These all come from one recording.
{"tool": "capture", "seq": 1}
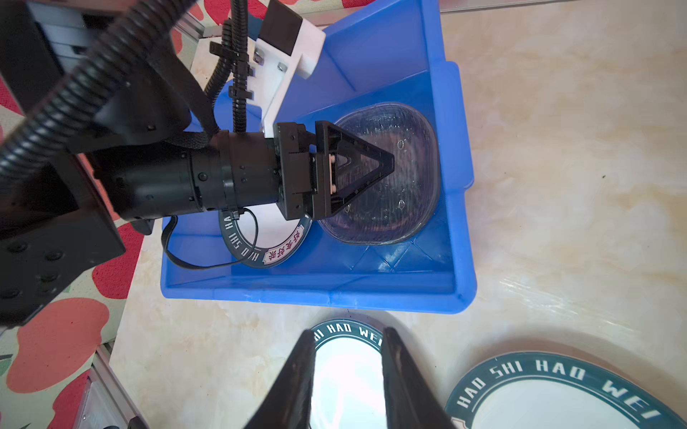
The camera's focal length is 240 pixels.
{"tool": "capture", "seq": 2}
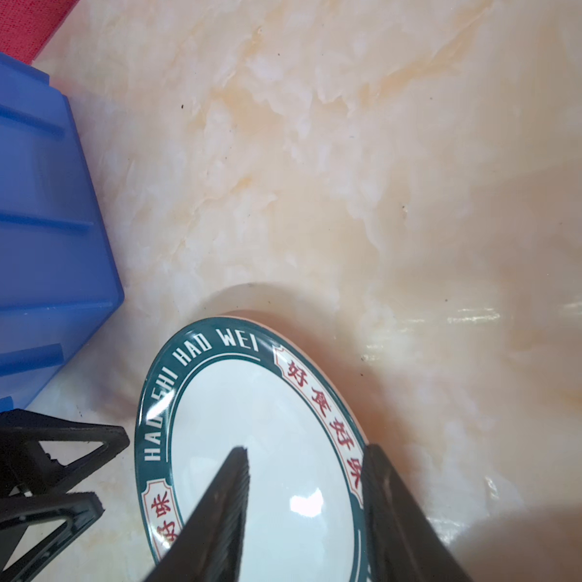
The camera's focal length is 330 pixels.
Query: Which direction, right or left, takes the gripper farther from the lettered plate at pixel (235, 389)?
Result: right
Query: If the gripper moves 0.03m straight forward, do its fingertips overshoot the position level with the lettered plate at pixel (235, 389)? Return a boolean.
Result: False
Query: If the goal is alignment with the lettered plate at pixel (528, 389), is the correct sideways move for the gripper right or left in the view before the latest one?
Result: right
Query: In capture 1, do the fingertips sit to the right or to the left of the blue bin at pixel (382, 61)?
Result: left
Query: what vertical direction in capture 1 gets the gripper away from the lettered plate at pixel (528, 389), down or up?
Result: up
